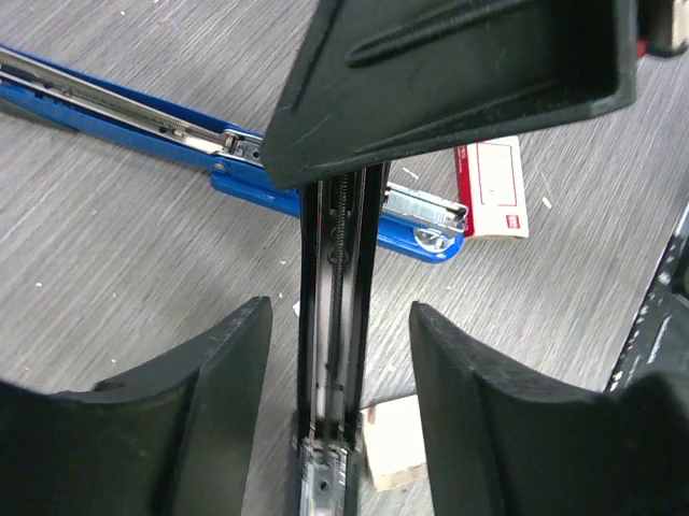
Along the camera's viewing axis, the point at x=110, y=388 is seventy millimetres out.
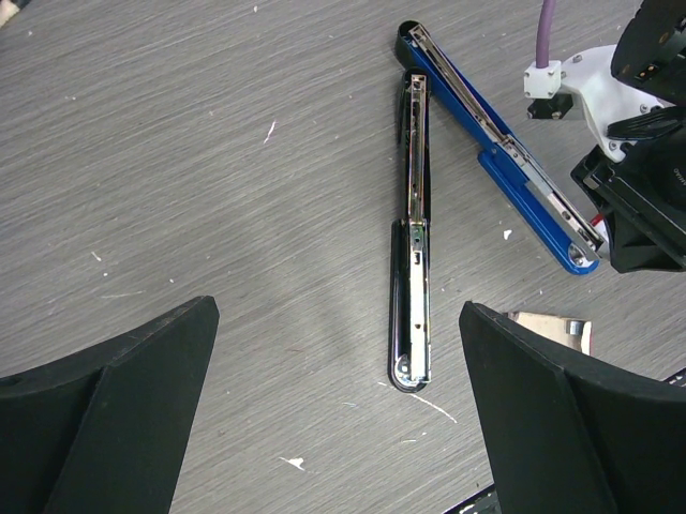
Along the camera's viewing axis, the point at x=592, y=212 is four hundred eight millimetres out.
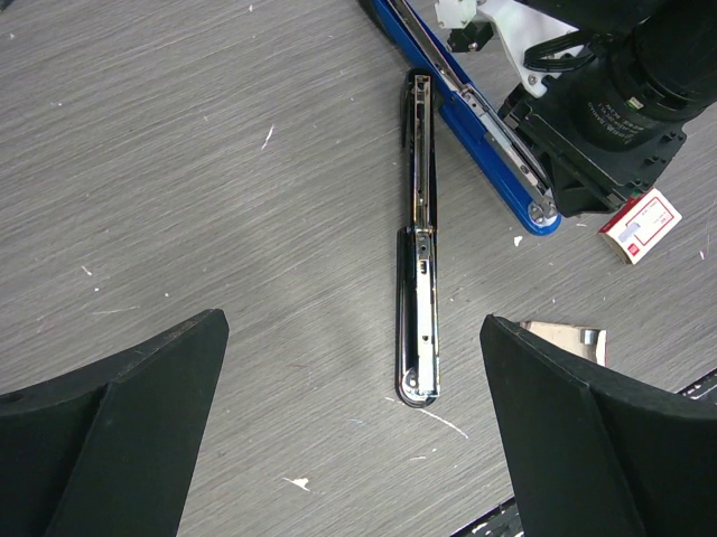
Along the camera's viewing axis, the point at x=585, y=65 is two hundred forty-five millimetres out.
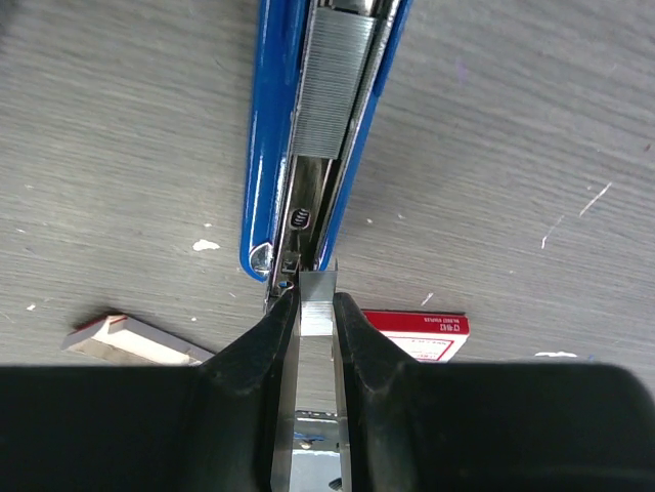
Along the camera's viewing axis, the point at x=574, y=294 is two hundred five millimetres out.
